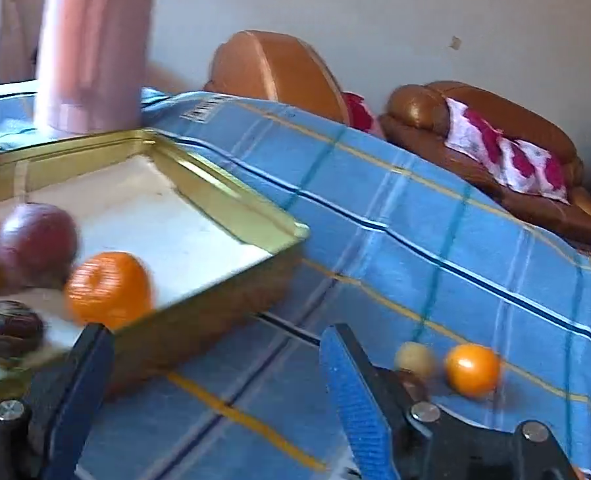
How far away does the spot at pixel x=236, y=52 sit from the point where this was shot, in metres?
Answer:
1.539 m
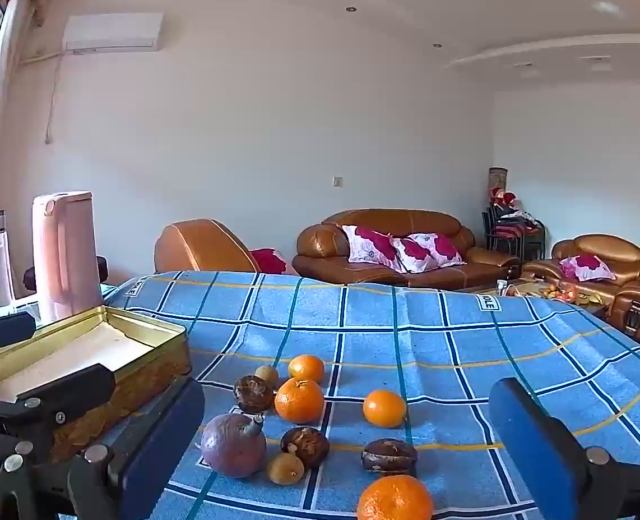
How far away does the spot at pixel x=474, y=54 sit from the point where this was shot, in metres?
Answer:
3.276 m
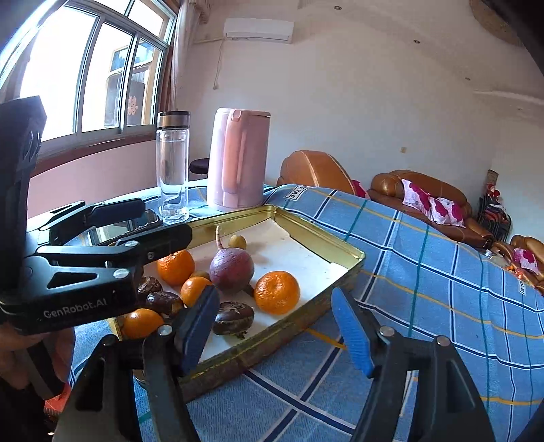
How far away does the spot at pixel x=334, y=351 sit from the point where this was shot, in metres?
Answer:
0.180 m
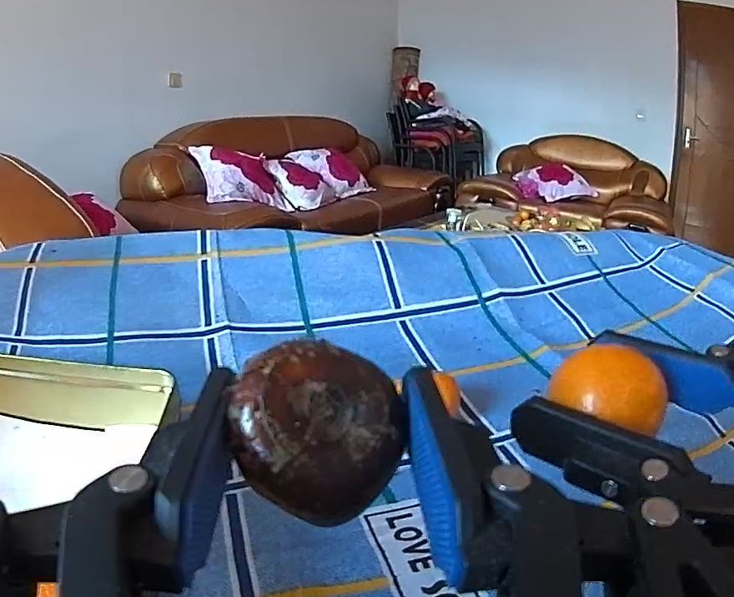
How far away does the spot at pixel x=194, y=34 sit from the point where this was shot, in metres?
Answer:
2.640 m
